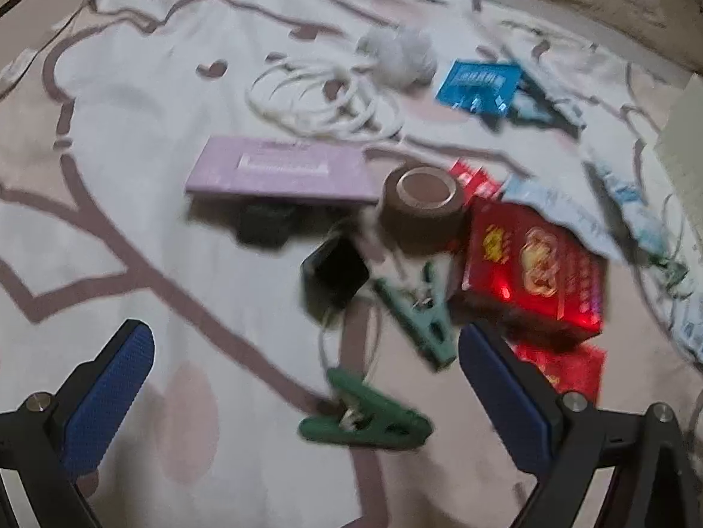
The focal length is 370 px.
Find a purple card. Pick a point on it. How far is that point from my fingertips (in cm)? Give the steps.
Where the fingertips would meet: at (302, 316), depth ≈ 13.1 cm
Purple card: at (301, 172), depth ≈ 18.9 cm
Forward = object depth − fingertip depth = 18.9 − 13.1 = 5.8 cm
Right of the fingertips ≈ -0.1 cm
Down from the fingertips ≈ -5.9 cm
Distance = √(forward² + right² + down²) = √(5.8² + (-0.1)² + (-5.9)²) = 8.3 cm
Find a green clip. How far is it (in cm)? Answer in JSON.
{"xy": [384, 426], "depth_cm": 12.3}
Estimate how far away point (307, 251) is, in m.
0.184
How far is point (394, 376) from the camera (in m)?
0.147
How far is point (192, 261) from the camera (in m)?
0.173
